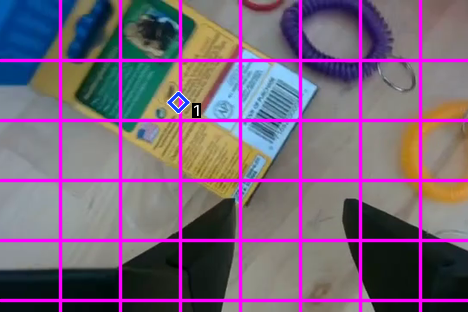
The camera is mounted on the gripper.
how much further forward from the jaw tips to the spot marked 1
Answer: Still 0.038 m.
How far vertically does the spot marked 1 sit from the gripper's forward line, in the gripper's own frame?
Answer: Looks like 0.035 m up.
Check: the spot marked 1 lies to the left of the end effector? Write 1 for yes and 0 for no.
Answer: 1
